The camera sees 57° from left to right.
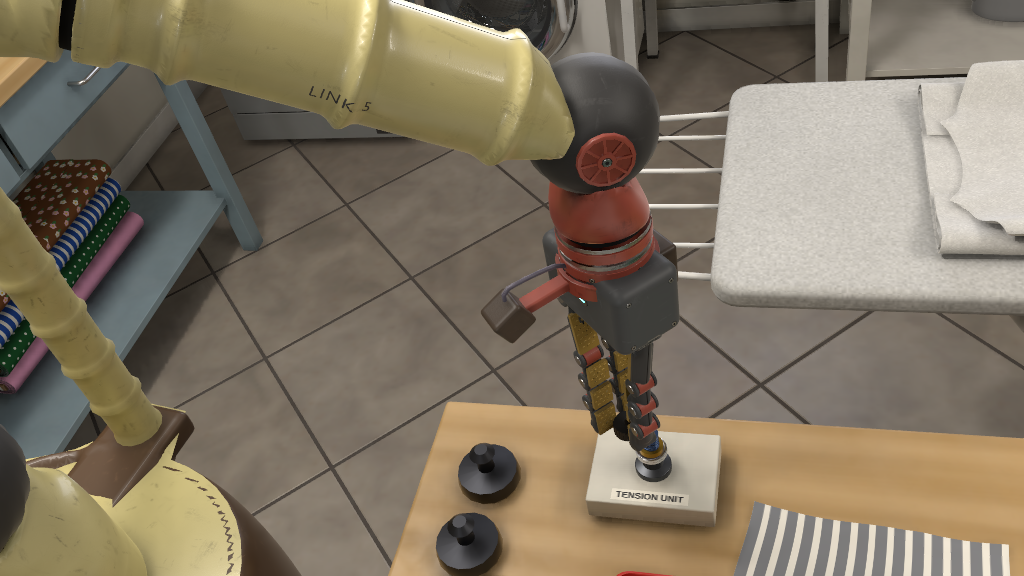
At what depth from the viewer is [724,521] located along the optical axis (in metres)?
0.806

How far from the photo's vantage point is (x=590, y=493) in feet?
2.684

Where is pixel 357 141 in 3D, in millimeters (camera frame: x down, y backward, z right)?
(-452, -2903, -477)

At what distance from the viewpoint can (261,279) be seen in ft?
8.212

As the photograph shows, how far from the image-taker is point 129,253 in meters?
2.371

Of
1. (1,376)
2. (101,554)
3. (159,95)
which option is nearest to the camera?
(101,554)

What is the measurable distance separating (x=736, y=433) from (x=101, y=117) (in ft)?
8.340

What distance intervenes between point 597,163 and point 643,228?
87 mm

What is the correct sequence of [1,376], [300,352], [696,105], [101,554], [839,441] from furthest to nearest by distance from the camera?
1. [696,105]
2. [300,352]
3. [1,376]
4. [839,441]
5. [101,554]

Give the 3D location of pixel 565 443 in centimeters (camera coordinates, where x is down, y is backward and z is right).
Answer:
(14.8, -89.6, 5.1)

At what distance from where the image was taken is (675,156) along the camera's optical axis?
255.8 centimetres

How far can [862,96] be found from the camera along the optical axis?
1137 mm

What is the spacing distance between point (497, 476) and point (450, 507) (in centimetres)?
5.3

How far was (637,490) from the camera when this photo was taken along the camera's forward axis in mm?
811

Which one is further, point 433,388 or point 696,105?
point 696,105

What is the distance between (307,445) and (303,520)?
0.633 feet

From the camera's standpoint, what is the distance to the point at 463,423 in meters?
0.936

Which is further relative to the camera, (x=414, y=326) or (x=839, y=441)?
(x=414, y=326)

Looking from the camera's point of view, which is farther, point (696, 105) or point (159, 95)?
point (159, 95)

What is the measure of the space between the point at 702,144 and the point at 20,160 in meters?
1.662

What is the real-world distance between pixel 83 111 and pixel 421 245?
0.879m

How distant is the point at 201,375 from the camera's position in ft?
7.479

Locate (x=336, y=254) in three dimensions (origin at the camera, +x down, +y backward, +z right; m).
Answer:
(-0.090, -2.521, -0.471)
